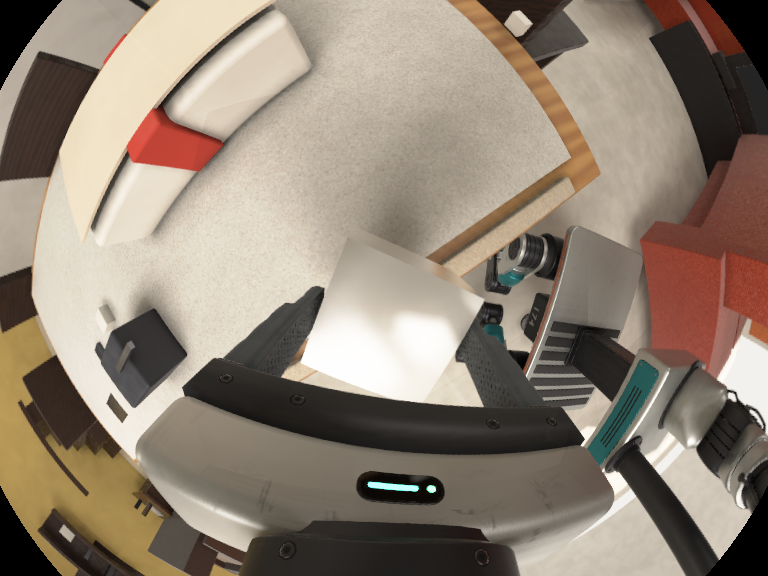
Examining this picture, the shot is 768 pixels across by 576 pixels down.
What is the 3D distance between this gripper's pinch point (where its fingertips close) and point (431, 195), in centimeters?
19.6

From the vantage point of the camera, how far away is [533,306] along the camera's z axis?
67.8 centimetres

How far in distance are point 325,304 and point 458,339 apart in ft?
0.31

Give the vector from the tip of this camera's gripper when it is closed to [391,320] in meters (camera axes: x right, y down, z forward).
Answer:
(0.000, 0.002, -0.034)

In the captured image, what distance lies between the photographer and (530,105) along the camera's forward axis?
0.934 feet

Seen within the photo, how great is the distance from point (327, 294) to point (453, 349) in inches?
3.79

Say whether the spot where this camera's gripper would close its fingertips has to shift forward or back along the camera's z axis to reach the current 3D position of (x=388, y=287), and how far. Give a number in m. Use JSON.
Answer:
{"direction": "back", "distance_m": 0.039}

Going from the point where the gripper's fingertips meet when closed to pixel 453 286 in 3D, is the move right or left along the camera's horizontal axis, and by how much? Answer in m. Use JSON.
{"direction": "right", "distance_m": 0.040}

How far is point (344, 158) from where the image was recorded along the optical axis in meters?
0.31

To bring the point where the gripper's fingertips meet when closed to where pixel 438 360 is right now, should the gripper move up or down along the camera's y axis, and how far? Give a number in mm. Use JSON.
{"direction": "down", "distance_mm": 33}

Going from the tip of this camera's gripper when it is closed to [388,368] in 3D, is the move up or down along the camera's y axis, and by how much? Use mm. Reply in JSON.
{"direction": "down", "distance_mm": 39}

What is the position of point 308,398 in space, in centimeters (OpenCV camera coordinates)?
(-2.2, 3.2, 6.8)

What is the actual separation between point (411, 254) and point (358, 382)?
0.12m

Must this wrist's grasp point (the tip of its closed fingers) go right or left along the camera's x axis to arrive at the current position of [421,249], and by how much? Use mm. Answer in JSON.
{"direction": "right", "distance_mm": 45}

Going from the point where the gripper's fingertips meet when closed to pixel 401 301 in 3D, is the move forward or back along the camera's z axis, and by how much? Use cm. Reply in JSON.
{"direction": "back", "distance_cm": 3.7}

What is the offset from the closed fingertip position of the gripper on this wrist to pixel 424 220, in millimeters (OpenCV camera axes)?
(49, -110, 130)

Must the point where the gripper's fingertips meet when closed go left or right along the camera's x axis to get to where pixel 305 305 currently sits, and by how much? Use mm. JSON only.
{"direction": "left", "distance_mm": 56}

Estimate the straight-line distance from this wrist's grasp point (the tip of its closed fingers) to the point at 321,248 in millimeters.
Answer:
182

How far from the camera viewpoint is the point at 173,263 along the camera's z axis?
349 mm

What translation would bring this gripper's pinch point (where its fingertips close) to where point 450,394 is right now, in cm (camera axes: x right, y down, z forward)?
(35.1, 55.1, 107.9)
